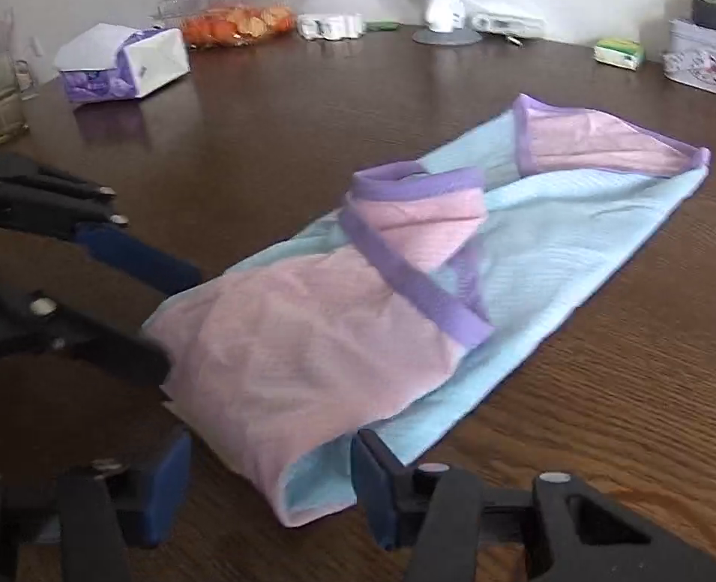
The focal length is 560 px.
Point x=203, y=31 — depth? Answer: 74.3cm.
How far into the scene is point x=423, y=208, counting from the camera? Answer: 23.8cm.
Which is nearer to the camera, would you say: point x=310, y=358 or point x=3, y=163? Answer: Point x=310, y=358.
